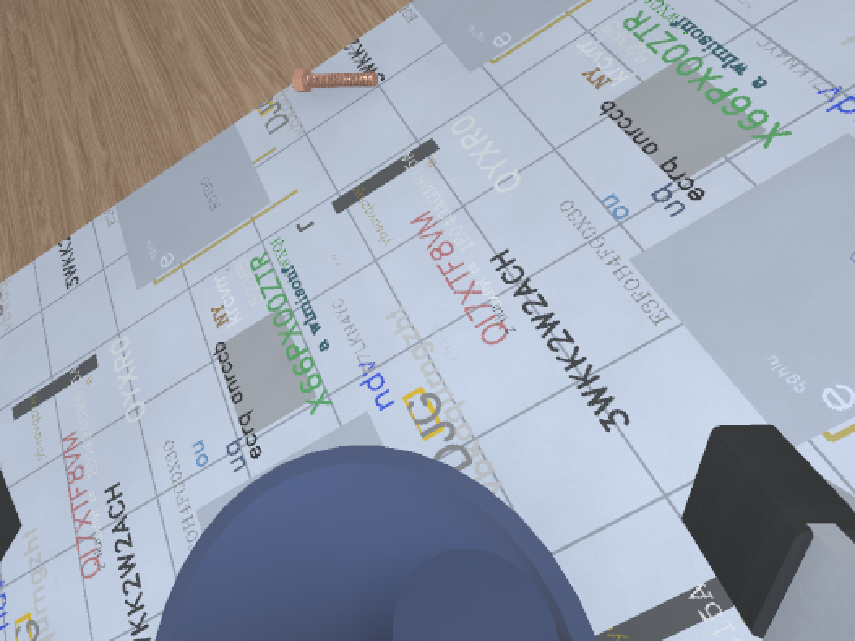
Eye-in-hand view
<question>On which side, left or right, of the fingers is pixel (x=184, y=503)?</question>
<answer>Left</answer>
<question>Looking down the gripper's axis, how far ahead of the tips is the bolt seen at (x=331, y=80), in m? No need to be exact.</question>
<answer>About 0.21 metres</answer>
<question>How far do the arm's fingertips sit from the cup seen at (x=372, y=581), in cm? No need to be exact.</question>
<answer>About 8 centimetres</answer>
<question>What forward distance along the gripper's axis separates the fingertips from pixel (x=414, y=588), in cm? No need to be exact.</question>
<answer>About 5 centimetres</answer>
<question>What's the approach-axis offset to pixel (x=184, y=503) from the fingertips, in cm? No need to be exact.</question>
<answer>About 9 centimetres</answer>
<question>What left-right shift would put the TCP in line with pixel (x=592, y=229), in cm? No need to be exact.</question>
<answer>8 centimetres to the right</answer>
